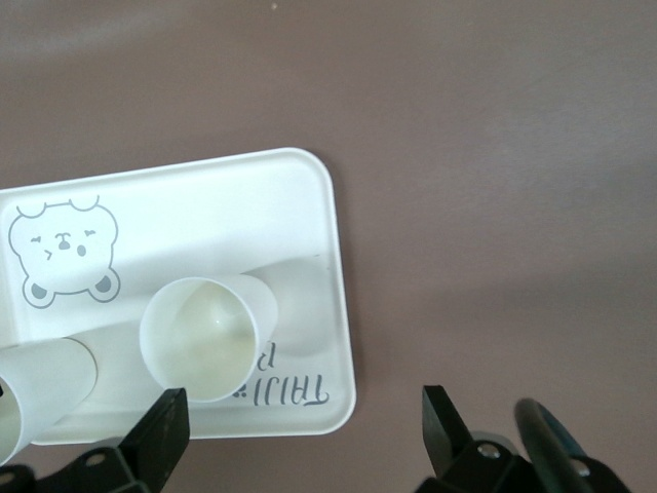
Operator: Estimate the true distance between the tray at <287, 205> and pixel <464, 384>. Reply in plain English.
Robot: About 19.1 cm, straight-line.
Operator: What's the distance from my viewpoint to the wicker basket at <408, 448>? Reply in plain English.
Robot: I can't tell, because I don't see any wicker basket.
